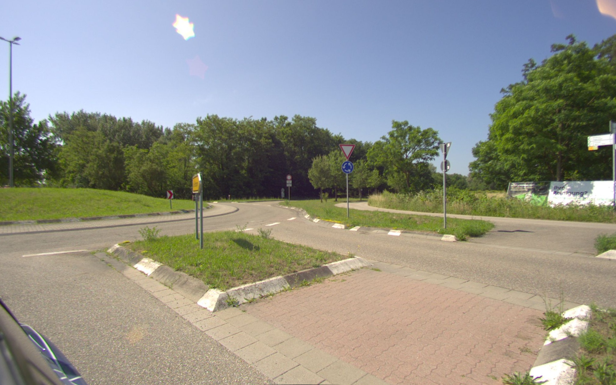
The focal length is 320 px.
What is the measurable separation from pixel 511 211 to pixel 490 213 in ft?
3.30

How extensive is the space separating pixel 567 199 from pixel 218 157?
49469 mm

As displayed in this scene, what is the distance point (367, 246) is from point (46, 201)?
59.4 ft

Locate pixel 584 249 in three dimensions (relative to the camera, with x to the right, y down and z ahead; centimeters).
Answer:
(671, 134, 763)

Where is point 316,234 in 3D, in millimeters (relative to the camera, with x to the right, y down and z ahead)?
(505, 1561, 12006)

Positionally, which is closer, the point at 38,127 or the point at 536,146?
the point at 536,146

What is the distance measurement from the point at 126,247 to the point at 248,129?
50.6 m

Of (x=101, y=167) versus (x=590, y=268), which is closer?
(x=590, y=268)

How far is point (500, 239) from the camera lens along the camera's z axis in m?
9.30

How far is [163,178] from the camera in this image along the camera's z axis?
4528 cm

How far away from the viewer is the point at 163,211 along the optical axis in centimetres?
1996

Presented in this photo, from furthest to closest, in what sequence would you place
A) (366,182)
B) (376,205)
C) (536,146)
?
1. (366,182)
2. (376,205)
3. (536,146)

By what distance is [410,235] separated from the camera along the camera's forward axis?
1050cm

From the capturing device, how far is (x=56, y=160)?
3029 centimetres

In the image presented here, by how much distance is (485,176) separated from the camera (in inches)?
1508

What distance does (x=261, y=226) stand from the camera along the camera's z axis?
15264 millimetres

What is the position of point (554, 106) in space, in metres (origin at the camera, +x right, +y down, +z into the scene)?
(12.24, -4.04, 15.61)

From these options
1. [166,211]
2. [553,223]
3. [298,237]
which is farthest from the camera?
[166,211]

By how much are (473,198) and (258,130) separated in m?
42.8

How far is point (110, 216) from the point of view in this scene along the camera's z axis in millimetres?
16003

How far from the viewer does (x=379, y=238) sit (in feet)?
34.2

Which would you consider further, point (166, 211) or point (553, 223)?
point (166, 211)

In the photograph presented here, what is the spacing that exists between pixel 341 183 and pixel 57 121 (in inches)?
2571
